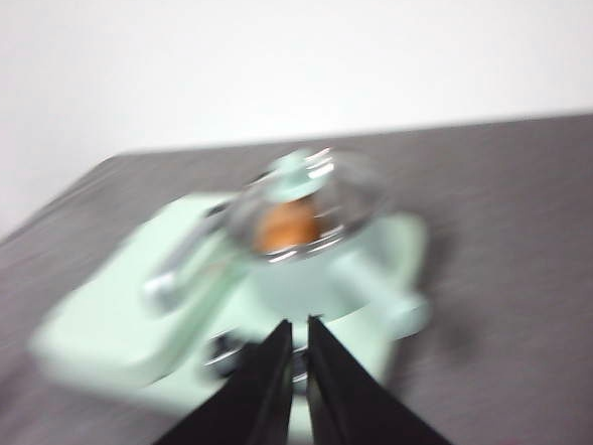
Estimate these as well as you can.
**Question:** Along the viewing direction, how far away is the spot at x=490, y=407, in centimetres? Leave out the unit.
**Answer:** 37.1

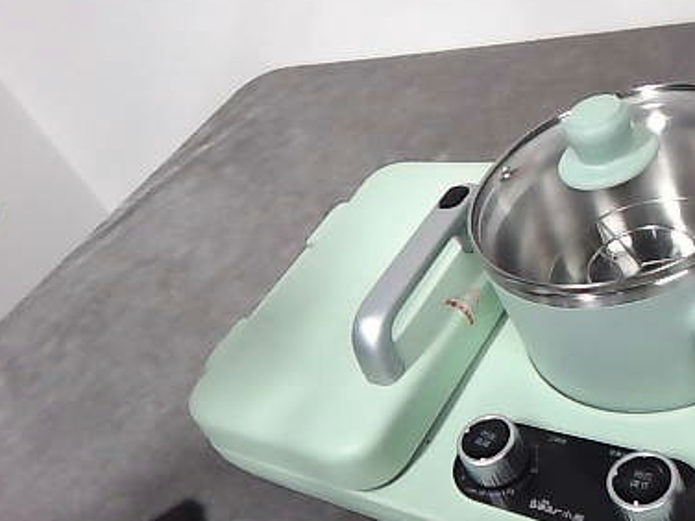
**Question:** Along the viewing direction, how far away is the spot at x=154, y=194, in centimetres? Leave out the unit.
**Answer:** 101.1

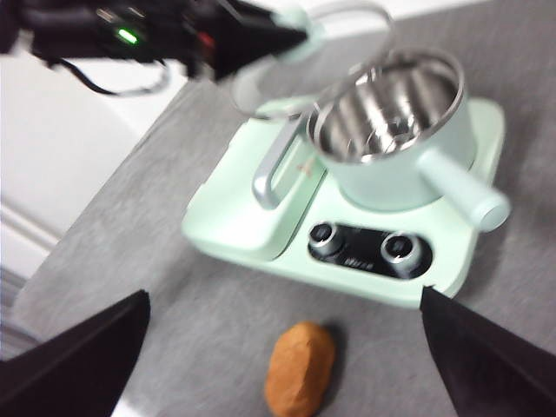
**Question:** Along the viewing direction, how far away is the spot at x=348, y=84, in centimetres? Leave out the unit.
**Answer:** 41.8

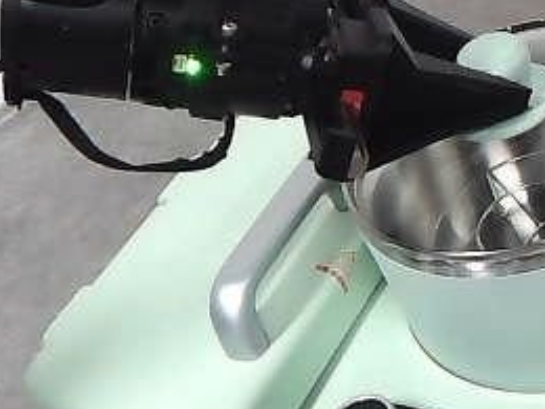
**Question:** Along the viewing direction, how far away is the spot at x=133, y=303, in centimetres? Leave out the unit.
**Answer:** 53.8

